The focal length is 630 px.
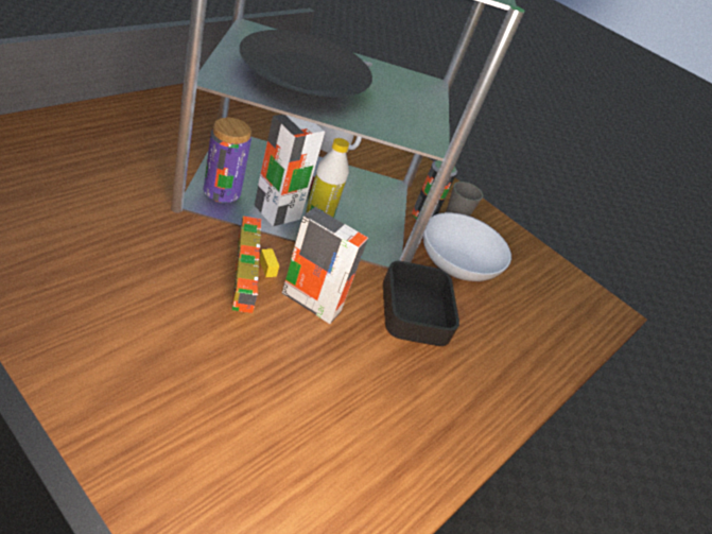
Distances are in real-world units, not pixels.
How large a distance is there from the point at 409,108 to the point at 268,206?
12.43 inches

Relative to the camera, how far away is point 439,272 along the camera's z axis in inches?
46.25

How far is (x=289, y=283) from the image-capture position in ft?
3.467

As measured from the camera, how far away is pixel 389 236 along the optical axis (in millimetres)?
1272

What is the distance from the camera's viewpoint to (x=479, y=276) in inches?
46.62

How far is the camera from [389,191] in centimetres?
139.0

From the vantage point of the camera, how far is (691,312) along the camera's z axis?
2475 mm

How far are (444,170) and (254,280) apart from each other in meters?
0.361

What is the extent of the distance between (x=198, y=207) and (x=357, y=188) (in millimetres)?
359

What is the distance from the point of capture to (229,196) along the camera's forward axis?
1.193 metres

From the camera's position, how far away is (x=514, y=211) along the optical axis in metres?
2.664

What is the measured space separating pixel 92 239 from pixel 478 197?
773 millimetres

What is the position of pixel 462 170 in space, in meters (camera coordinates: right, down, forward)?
(0.471, -0.429, 2.801)

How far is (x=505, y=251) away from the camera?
4.162ft

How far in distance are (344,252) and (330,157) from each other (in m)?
0.253

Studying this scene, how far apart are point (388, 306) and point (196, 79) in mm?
491

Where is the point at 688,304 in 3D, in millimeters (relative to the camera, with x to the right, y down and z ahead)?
(1301, 145, 2512)

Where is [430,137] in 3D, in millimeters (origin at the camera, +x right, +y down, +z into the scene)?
(127, -222, 1078)
